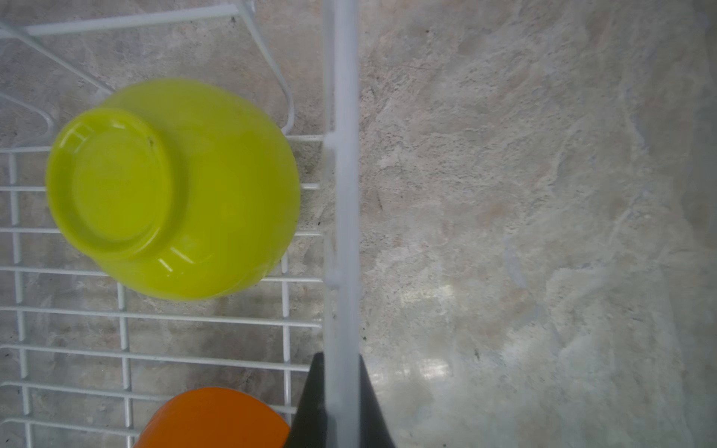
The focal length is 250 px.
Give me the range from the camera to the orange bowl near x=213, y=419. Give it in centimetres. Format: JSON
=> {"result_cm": 13.6}
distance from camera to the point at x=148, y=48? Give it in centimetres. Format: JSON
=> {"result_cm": 18.6}
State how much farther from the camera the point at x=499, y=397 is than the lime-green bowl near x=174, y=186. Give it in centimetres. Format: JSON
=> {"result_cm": 8.6}
